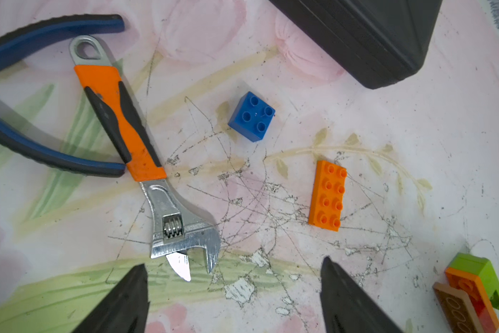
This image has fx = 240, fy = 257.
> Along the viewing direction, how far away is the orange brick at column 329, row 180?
24.9cm.
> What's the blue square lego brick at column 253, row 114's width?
I'd estimate 3.3cm.
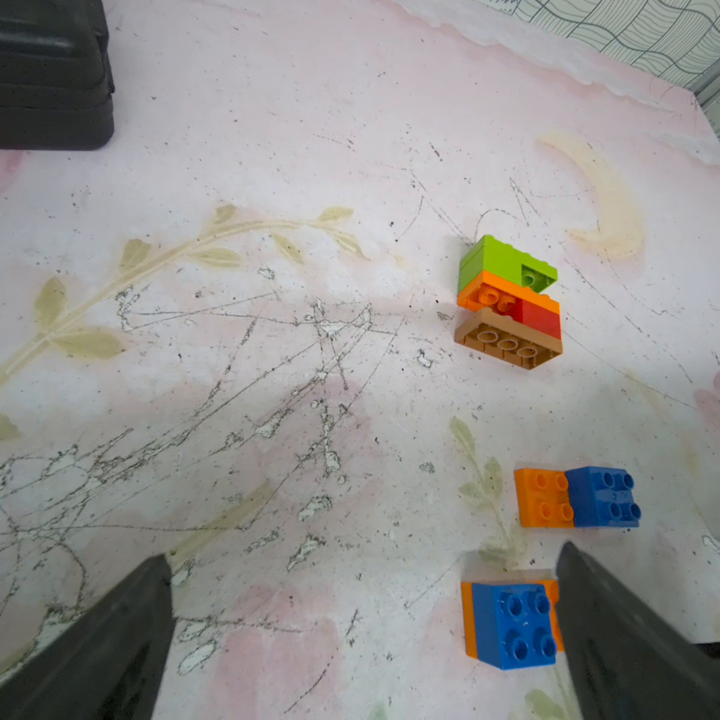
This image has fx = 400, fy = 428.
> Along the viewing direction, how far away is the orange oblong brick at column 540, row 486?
24.3cm.
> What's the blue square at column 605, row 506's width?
I'd estimate 3.7cm.
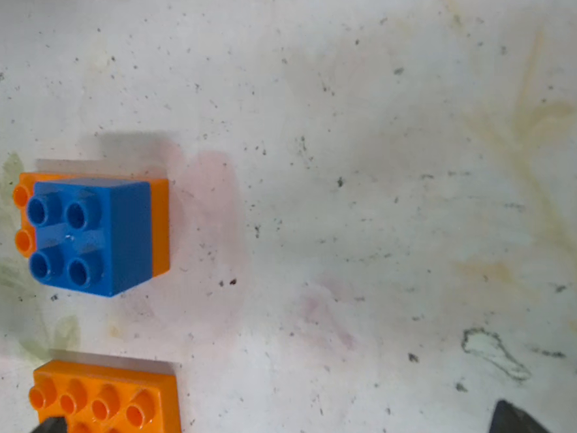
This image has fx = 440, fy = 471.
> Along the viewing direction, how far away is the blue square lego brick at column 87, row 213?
12.7cm.
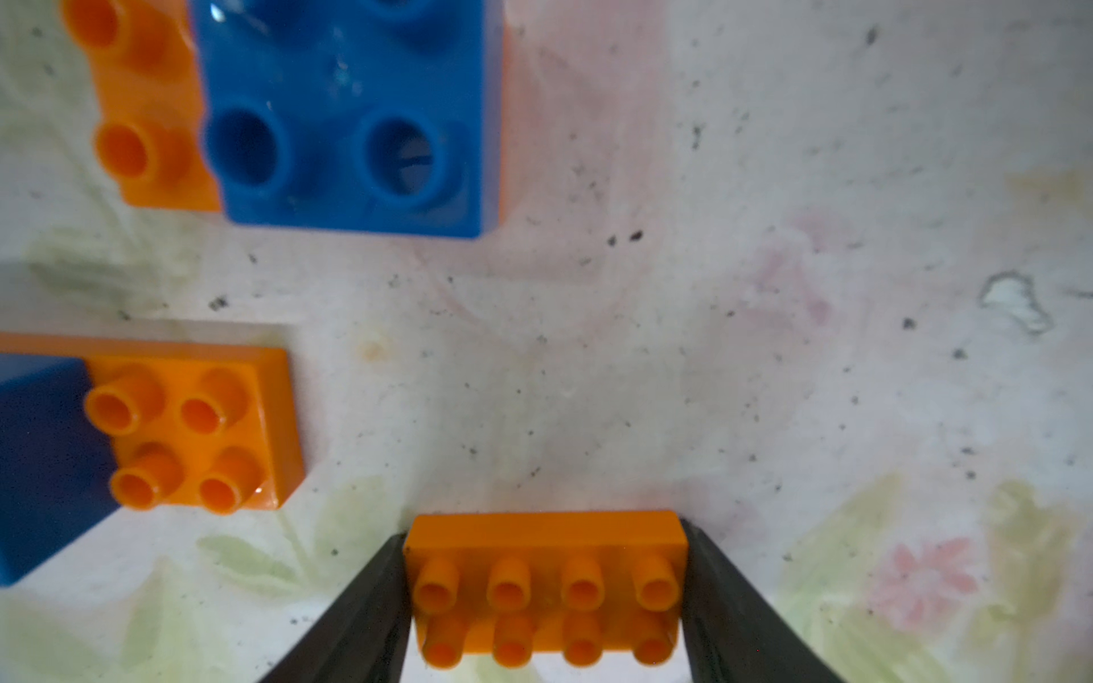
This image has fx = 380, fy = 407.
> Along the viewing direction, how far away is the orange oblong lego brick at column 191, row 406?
7.3cm.
